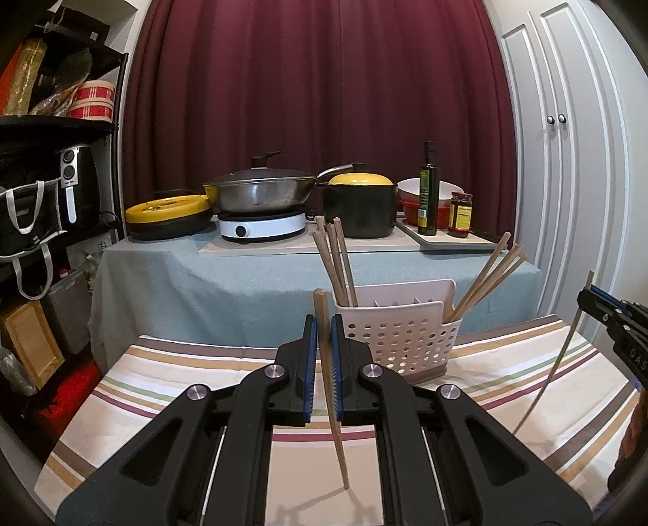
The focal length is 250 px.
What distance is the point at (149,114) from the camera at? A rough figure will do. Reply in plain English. The point at (149,114) lies at roughly 755 millimeters from the camera.
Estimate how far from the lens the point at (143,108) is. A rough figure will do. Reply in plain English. From where the picture was taken, the point at (143,108) is about 719 millimeters away.
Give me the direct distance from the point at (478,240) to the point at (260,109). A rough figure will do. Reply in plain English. From the point at (478,240) to the point at (260,109) it is 945 millimeters.
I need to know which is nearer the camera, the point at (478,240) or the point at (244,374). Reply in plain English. Of the point at (478,240) and the point at (244,374), the one in front from the camera's view is the point at (244,374).
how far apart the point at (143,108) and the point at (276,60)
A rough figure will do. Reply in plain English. Measured in 3D, the distance from the point at (143,108) to the point at (276,60) is 622 millimeters.
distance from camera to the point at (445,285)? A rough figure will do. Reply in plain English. The point at (445,285) lies at roughly 354 millimeters from the camera.
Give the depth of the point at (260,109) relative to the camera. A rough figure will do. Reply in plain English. The camera sees the point at (260,109) at a depth of 873 millimeters.
